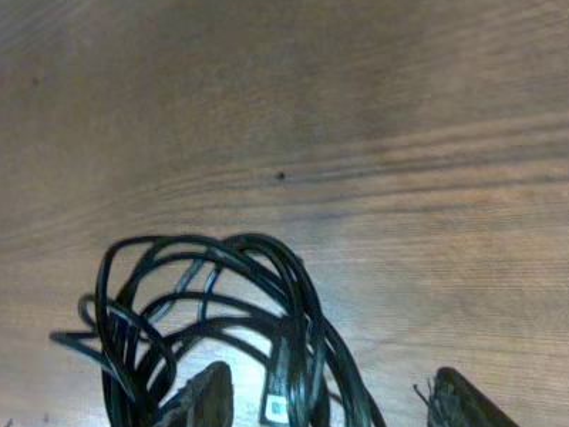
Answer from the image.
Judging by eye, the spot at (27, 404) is 57 centimetres from the camera.
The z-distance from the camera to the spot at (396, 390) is 24 centimetres.
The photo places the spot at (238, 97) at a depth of 27 centimetres.
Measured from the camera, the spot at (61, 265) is 45 centimetres away.
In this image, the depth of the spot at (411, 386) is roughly 23 centimetres.
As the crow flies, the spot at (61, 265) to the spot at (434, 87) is 38 centimetres.
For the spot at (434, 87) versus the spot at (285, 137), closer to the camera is the spot at (434, 87).
